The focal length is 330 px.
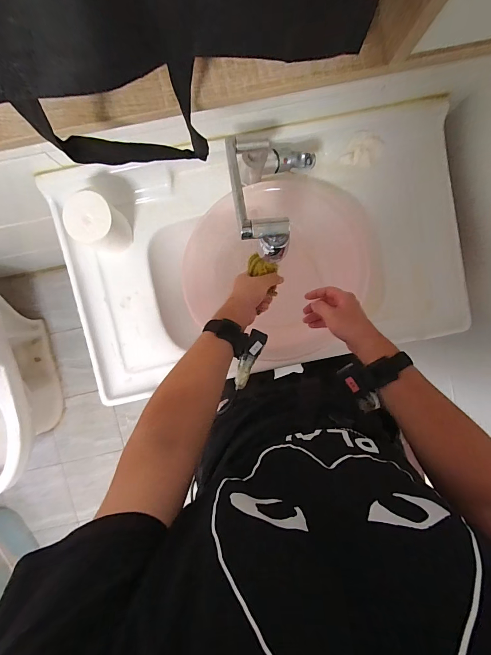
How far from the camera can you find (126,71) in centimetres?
23.5

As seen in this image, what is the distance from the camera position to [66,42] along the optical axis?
0.200 metres

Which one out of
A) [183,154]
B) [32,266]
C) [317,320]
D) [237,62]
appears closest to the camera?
[237,62]

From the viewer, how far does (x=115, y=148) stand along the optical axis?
1.002 feet

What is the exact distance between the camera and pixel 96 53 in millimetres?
215

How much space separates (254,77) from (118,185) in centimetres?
42.5

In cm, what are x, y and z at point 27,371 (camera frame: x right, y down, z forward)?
(-93.4, 19.0, 140.5)

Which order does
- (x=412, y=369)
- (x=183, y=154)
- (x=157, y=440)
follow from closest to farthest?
(x=183, y=154) < (x=157, y=440) < (x=412, y=369)

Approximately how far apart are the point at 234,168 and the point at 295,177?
8.98 inches

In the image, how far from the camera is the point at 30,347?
4.654 ft

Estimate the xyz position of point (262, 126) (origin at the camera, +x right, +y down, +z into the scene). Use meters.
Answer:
(0.032, -0.377, 0.613)

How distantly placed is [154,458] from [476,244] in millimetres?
783

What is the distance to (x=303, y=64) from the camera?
12.42 inches

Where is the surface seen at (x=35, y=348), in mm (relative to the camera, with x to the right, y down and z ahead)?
(-921, 94, 1438)

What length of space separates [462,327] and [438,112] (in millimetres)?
438

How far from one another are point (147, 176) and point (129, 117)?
0.366 metres

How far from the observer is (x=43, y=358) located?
1461 mm

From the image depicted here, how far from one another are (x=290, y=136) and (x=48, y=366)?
4.585 ft

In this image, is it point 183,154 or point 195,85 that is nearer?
point 195,85

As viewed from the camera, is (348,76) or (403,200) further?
(403,200)

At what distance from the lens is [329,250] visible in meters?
0.680

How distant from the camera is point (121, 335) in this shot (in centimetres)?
70.1
